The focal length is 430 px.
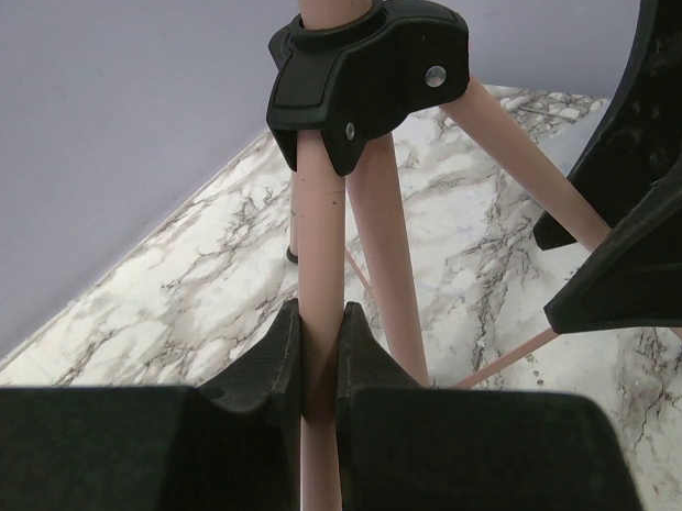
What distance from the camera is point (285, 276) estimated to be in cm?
42.8

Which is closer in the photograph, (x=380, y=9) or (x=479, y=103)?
(x=380, y=9)

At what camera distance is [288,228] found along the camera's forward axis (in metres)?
0.475

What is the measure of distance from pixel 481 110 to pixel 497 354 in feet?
0.791

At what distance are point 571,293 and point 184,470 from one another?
0.482ft

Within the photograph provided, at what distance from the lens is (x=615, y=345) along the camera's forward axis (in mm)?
312

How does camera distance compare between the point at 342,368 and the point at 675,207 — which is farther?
the point at 675,207

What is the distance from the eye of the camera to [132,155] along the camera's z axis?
0.492 m

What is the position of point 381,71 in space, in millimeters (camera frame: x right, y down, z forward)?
(10, -48, 112)

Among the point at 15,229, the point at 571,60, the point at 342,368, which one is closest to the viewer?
the point at 342,368

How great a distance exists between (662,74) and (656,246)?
7.6 cm

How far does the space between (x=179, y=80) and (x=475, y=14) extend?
1.275ft

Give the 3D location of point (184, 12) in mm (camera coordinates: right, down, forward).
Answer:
(-180, -279, 494)

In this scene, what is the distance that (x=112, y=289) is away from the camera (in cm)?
47.0

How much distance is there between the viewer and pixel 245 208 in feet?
1.688

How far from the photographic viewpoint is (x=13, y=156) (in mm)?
403

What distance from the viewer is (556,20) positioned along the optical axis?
0.513 meters

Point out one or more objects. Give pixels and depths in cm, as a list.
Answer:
- black hub (370, 71): 11.0 cm
